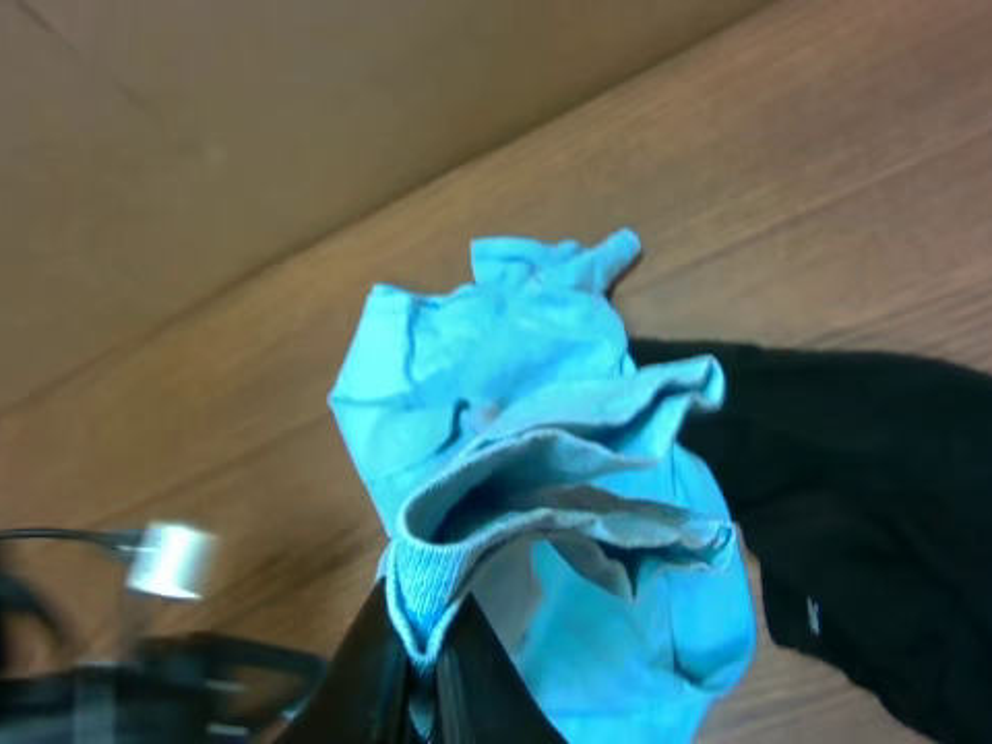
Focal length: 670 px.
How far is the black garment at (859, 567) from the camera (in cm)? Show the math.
True size: about 18.8 cm
Opposite edges: (859, 354), (859, 683)
Apparent size = 683 - 354 = 329 px
Distance from the camera = focal length * true size / apparent size = 670 * 18.8 / 329 = 38.3 cm
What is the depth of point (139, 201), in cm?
50.6
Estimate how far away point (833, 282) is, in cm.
44.1
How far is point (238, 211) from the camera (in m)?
0.55
